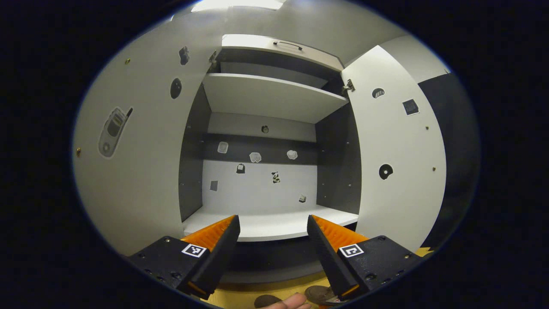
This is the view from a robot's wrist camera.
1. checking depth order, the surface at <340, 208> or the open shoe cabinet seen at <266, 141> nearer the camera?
Going with the surface at <340, 208>.
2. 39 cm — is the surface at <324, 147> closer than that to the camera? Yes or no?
No
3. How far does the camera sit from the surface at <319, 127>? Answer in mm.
I'd estimate 583 mm.
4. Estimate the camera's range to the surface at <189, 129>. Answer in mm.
The surface at <189, 129> sits about 295 mm away.
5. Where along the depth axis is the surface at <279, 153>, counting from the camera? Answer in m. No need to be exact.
Roughly 0.55 m from the viewpoint.
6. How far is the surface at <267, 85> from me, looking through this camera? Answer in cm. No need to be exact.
Depth: 36 cm.
